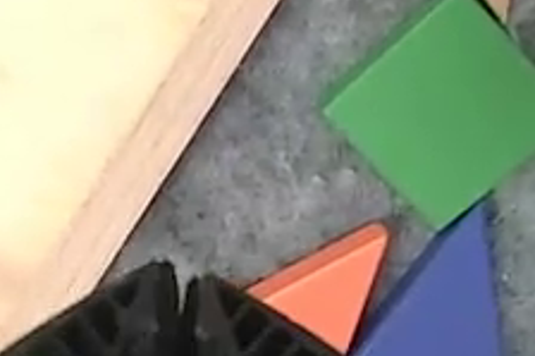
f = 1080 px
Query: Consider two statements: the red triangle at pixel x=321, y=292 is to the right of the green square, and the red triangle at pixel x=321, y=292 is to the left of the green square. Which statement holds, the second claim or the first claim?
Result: the second claim
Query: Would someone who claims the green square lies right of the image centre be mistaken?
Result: no
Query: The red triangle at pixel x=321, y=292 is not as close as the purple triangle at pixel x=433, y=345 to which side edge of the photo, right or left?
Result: right
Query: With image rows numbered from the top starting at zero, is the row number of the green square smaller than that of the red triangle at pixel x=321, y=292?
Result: yes
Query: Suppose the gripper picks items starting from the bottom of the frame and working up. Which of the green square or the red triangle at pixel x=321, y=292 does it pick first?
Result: the red triangle
